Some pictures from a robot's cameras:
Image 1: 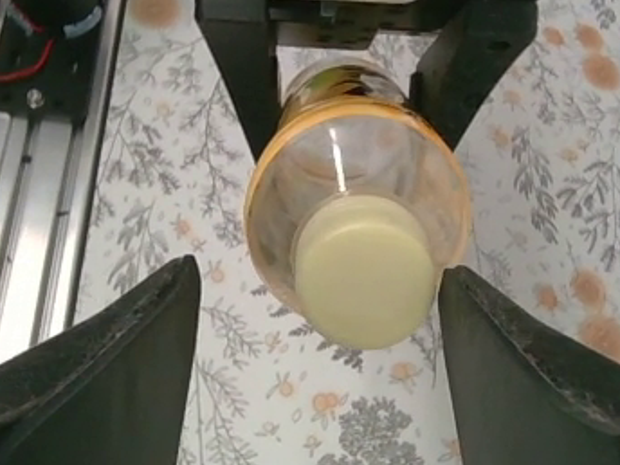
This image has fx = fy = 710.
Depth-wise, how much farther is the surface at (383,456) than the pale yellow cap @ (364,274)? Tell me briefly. Approximately 32 cm.
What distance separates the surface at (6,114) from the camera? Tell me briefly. About 50 cm.
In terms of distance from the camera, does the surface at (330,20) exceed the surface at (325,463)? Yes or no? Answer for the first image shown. No.
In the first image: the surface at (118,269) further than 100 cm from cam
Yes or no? No.
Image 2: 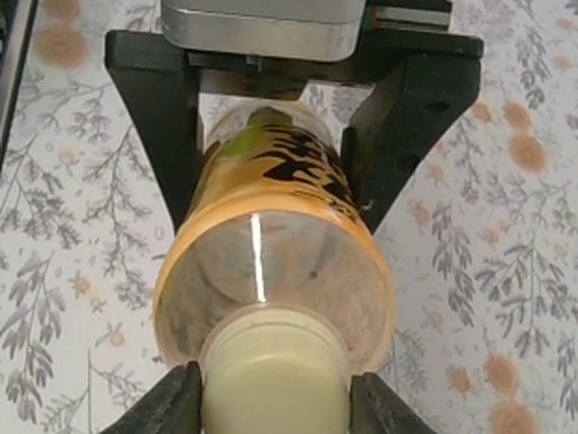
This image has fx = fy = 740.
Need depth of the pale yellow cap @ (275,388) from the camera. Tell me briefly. About 14 cm from the camera.
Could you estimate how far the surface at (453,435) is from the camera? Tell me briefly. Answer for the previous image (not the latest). I'd say 48 cm.
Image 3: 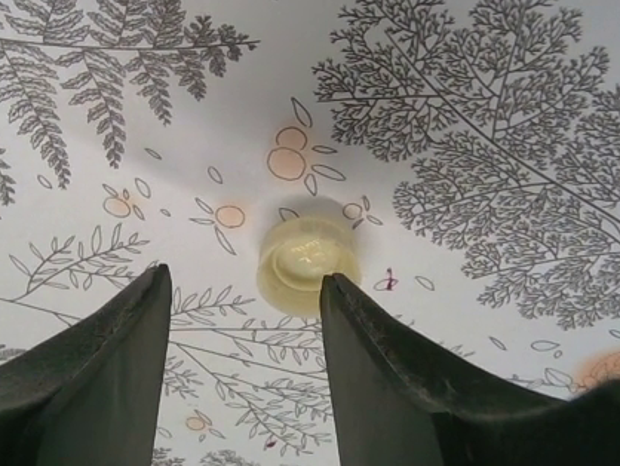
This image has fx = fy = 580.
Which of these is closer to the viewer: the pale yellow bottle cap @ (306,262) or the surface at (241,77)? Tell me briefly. the surface at (241,77)
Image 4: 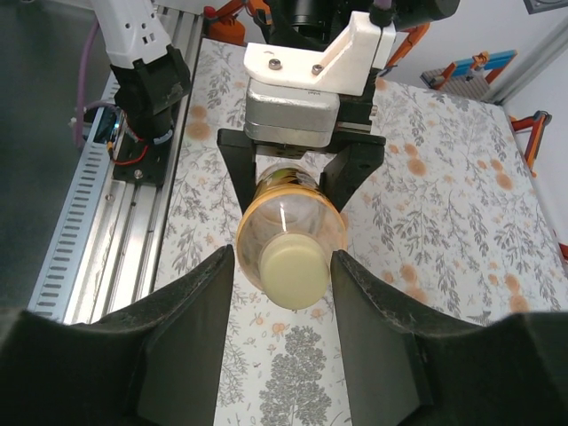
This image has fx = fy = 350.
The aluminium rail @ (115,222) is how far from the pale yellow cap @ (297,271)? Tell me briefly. ~40 cm
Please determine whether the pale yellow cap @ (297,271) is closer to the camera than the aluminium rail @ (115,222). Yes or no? Yes.
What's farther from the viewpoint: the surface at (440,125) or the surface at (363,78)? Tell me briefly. It's the surface at (440,125).
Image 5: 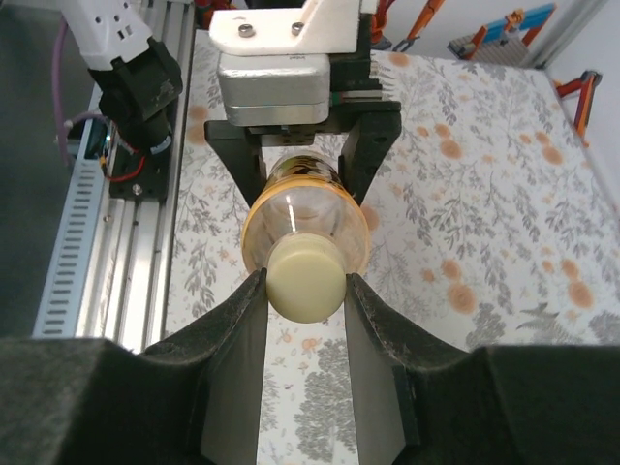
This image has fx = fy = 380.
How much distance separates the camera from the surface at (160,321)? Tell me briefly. 43 cm or so.
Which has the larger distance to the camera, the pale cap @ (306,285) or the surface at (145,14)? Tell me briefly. The surface at (145,14) is more distant.
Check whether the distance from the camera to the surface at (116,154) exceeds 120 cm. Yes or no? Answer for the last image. No.
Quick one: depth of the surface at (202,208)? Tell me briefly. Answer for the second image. Somewhere near 18 cm.
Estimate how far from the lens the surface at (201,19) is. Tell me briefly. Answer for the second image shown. It's roughly 15 cm from the lens.
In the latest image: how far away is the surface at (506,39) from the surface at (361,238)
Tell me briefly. 84 cm or so.
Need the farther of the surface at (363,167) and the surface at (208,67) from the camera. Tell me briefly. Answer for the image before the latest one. the surface at (208,67)
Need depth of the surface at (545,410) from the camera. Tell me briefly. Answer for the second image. Around 54 cm.
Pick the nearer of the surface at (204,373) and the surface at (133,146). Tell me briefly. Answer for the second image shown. Going with the surface at (204,373).
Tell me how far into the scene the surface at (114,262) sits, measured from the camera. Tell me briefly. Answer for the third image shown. Estimated at 18 cm.
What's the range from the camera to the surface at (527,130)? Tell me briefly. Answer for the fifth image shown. I'd say 70 cm.
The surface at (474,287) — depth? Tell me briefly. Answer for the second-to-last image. Depth: 57 cm.
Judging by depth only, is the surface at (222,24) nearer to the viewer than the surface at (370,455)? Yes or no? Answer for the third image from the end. No.
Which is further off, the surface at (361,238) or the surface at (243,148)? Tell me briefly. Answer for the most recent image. The surface at (243,148) is farther.
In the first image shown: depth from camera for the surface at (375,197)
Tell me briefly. It's about 16 cm away.
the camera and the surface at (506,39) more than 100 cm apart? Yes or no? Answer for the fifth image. No.
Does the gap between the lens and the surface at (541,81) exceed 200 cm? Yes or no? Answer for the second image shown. No.
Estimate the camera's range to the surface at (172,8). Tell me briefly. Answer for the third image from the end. The depth is 14 cm.
